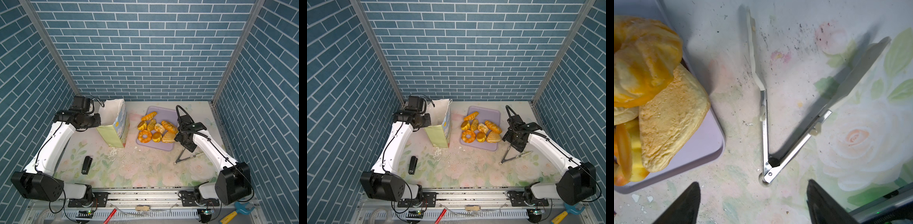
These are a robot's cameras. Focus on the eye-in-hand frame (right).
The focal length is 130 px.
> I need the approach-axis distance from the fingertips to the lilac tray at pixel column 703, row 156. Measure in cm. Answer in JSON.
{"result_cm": 12}
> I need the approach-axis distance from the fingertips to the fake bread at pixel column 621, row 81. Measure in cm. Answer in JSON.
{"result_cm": 5}
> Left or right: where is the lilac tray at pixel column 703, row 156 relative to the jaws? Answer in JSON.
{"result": "left"}
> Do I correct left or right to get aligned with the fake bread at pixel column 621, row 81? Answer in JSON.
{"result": "left"}
